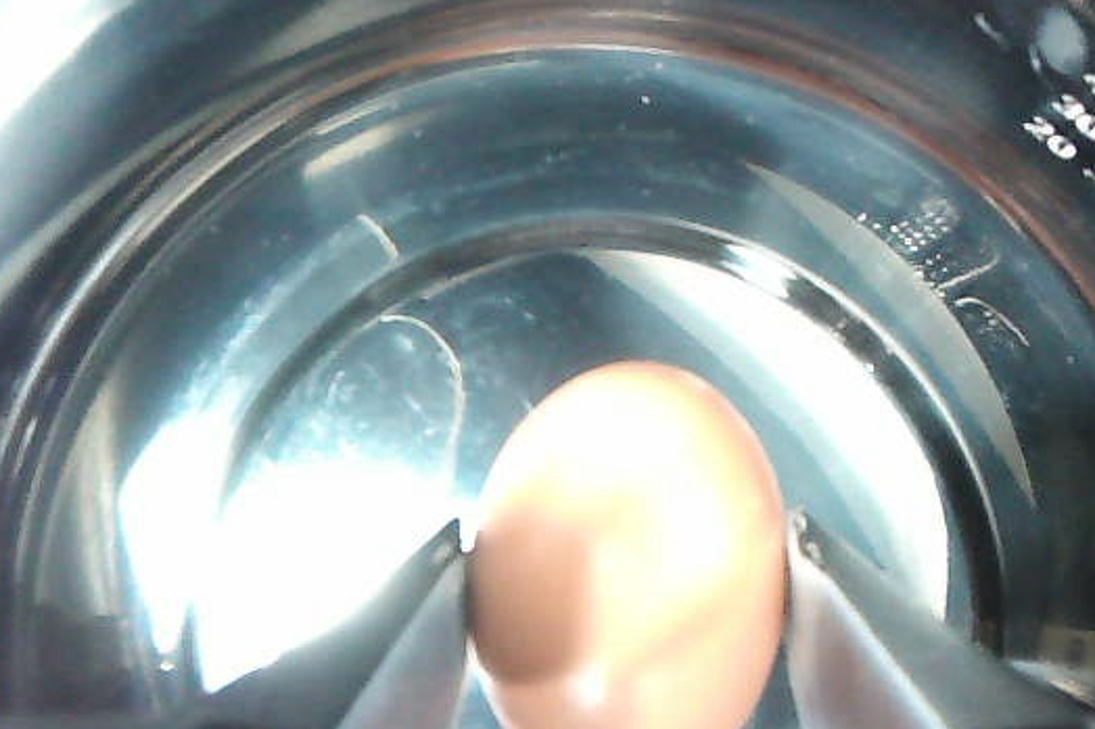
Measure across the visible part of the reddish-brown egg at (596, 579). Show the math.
True span ≈ 3.9 cm
Edges: (470, 583), (786, 574)
Apparent span = √((786 − 470)² + (583 − 574)²) = 316 px
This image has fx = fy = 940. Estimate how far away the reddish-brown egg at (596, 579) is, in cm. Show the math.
Distance from the camera = focal length × true span / apparent span = 940 × 3.9 / 316 = 11.6 cm
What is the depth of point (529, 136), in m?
0.157
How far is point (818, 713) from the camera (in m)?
0.110
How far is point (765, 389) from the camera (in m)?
0.181
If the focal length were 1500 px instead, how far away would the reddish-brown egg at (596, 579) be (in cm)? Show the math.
Distance from the camera = focal length × true span / apparent span = 1500 × 3.9 / 316 = 18.5 cm
